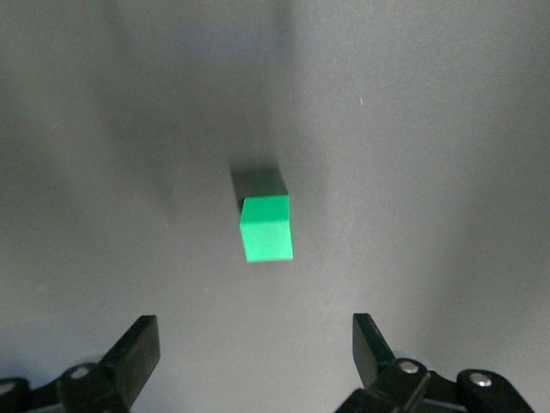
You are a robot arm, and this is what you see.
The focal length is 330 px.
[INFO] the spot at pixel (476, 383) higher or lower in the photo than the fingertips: lower
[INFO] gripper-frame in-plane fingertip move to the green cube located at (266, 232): right: 0.3 cm and up: 4.0 cm
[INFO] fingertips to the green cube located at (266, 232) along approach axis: 7.5 cm
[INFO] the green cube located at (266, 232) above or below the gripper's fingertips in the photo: above
